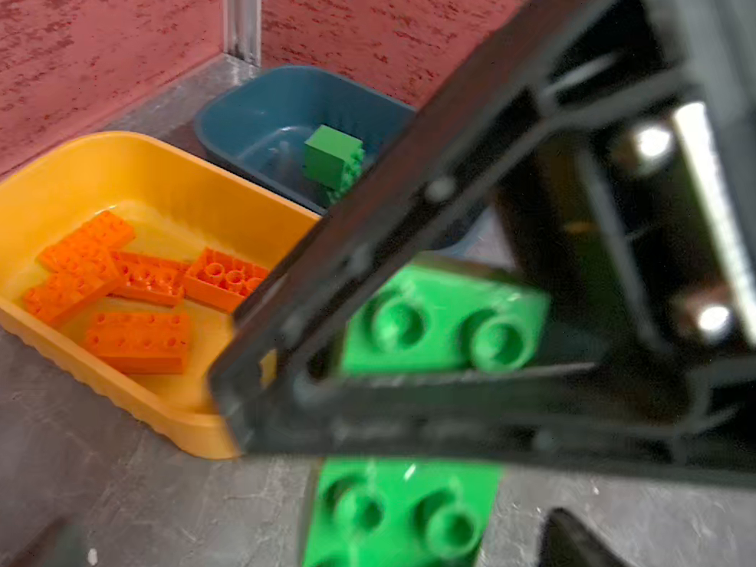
Q1. Taking x to grow rightward, would the offset dx = x_centre - x_object for the orange brick at (141, 342) be negative or positive?
A1. positive

Q2. A cursor meant for the green brick at (402, 515) was placed on the orange brick at (141, 342) by mistake. Which direction, as seen in this photo, corrects it: right or left?
A2. right

Q3. Assuming grippers parked at each side edge of the image and the closer one picks things up, will the left gripper pick up the yellow container at (187, 205)?
A3. yes

Q4. If the two were slid sideways, each keeping its distance from the camera, until they overlapped in the picture, which of the green brick at (402, 515) or the orange brick at (141, 342) would be partly hidden?
A4. the orange brick

